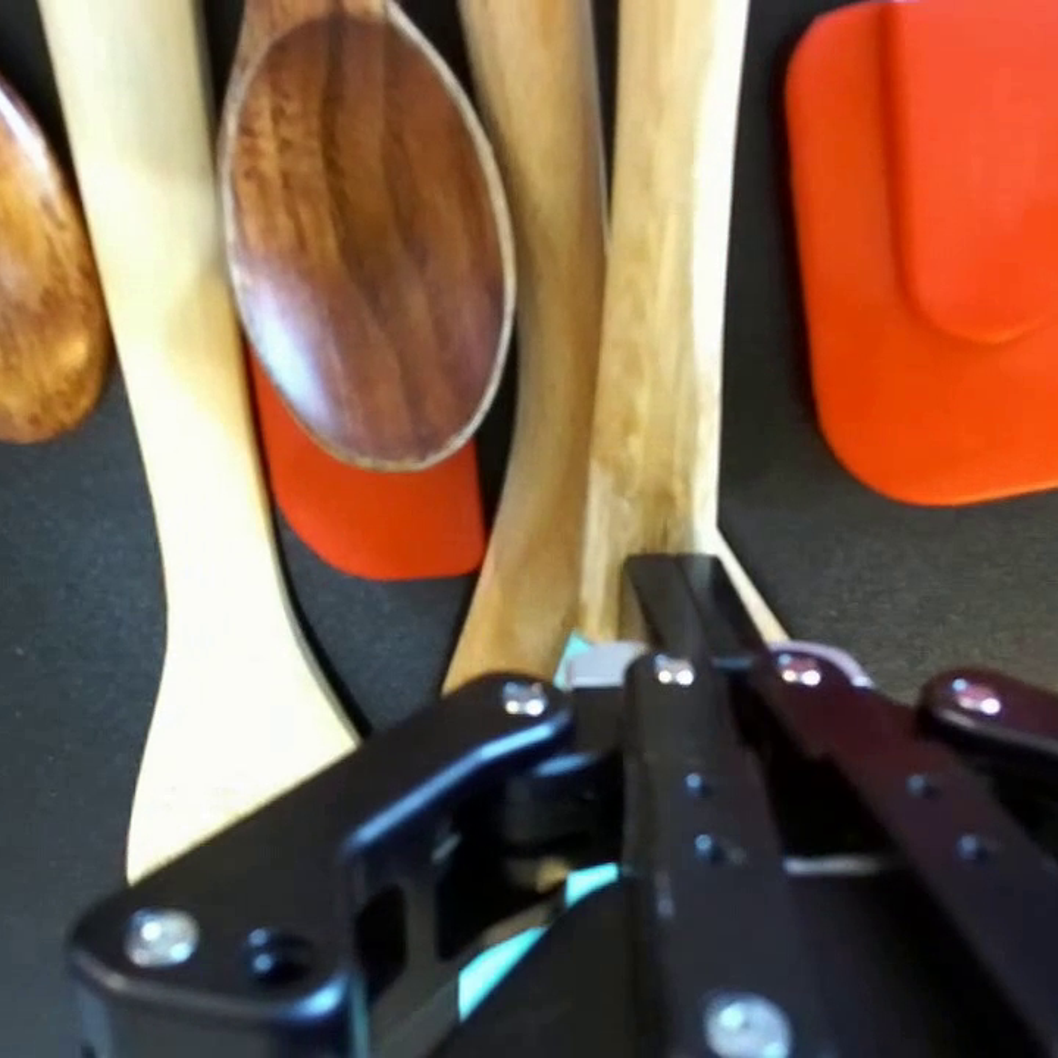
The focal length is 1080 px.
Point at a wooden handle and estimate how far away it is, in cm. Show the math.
Pixel: (661, 306)
Edge pixels: (604, 314), (722, 322)
Size in the image = √((722 − 604)² + (322 − 314)²) = 118 px
Real size ≈ 1.6 cm
Depth = focal length × real size ÷ size in the image = 1080 × 1.6 ÷ 118 = 14.6 cm
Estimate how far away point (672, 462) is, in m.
0.154
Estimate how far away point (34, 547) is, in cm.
20.1
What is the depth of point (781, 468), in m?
0.195
